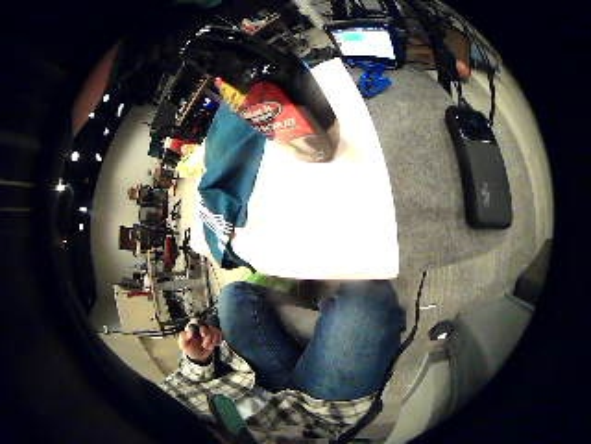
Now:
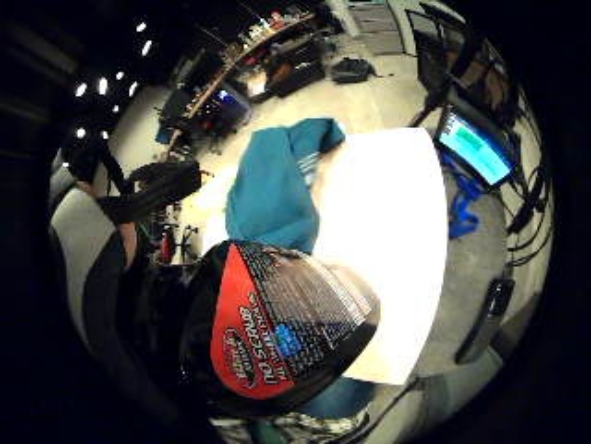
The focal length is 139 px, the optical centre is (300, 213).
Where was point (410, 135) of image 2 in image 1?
[328, 62]
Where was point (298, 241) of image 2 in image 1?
[248, 142]
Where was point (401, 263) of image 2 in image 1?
hidden
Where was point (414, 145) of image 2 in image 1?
[330, 65]
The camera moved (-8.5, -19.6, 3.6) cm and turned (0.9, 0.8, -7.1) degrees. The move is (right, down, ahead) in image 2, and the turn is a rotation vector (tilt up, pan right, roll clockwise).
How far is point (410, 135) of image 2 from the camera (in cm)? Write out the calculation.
In image 1: (328, 62)
Lens distortion: too large to triangulate
Estimated depth ≈ 17.5 cm
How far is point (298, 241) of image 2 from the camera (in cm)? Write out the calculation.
In image 1: (248, 142)
Lens distortion: too large to triangulate
Estimated depth ≈ 21.6 cm
